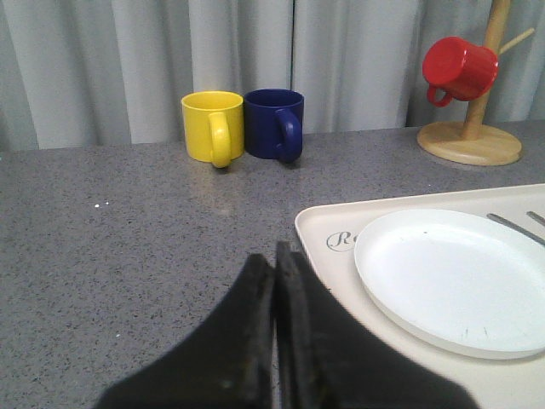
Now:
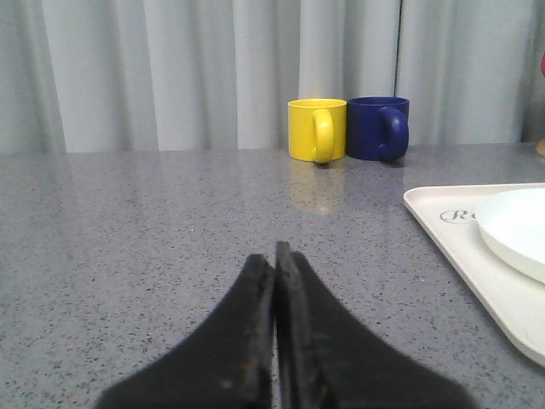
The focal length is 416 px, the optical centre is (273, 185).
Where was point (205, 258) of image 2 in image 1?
[96, 327]
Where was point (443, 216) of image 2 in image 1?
[329, 240]
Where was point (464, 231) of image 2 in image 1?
[345, 261]
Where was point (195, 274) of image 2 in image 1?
[85, 353]
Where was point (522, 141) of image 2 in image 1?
[406, 125]
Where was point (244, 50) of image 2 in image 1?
[128, 40]
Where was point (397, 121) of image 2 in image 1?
[291, 126]
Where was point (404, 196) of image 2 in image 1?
[296, 220]
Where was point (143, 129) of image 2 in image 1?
[18, 126]
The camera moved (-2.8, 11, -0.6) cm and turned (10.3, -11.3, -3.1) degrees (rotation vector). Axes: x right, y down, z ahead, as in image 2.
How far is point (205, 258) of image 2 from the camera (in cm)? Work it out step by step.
Same point in image 1: (96, 327)
Lens distortion: small
With the camera's turn undone = (96, 327) rotated by (-10.3, 11.3, 3.1) degrees = (168, 396)
Disparity in y = 396 − 258 = 138 px
Pixels from centre = 396 − 185 = 211 px
Depth = (focal length × move down − pixels from centre × move ahead) ÷ disparity = (416 × 11 − 211 × (-0.6)) ÷ 138 = (4576 − (-126.6)) ÷ 138 = 4702.6 ÷ 138 = 34.1 cm
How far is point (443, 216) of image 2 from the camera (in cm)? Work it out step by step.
Same point in image 1: (329, 240)
Lens distortion: small
With the camera's turn undone = (329, 240) rotated by (-10.3, 11.3, 3.1) degrees = (415, 329)
Disparity in y = 329 − 216 = 113 px
Pixels from centre = 329 − 185 = 144 px
Depth = (focal length × move down − pixels from centre × move ahead) ÷ disparity = (416 × 11 − 144 × (-0.6)) ÷ 113 = (4576 − (-86.4)) ÷ 113 = 4662.4 ÷ 113 = 41.3 cm
